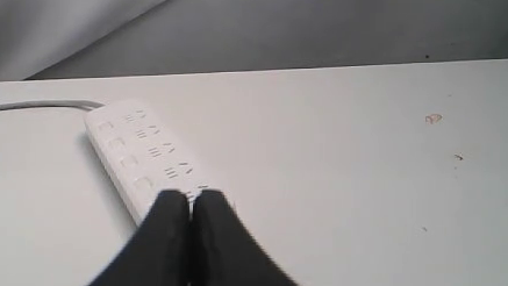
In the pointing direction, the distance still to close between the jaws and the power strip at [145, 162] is 35.7 centimeters.
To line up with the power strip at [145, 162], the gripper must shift left.
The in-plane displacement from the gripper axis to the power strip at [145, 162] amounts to 3.1 centimeters to the left and 15.5 centimeters down.
